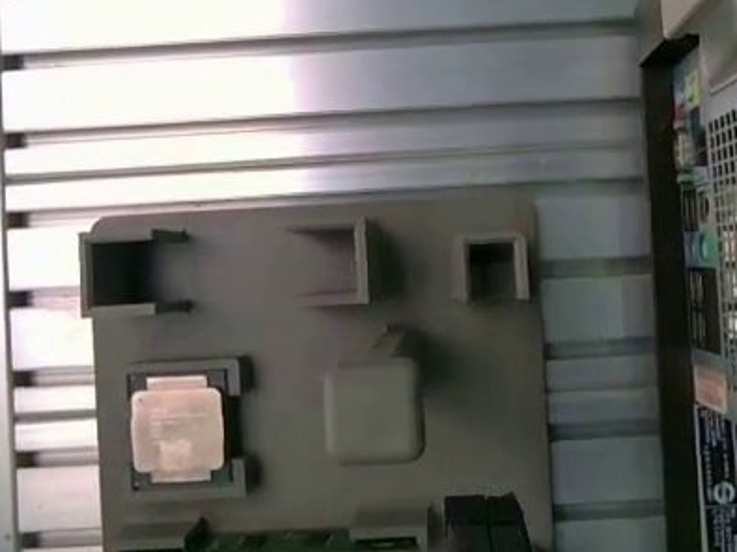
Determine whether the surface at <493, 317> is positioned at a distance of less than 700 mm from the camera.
Yes
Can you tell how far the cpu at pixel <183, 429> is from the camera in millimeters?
357
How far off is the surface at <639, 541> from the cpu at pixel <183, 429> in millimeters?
226
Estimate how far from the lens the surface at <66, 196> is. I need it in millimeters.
384
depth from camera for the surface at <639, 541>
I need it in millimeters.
357
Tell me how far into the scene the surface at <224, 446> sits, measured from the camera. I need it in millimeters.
357
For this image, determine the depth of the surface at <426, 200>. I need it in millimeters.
360
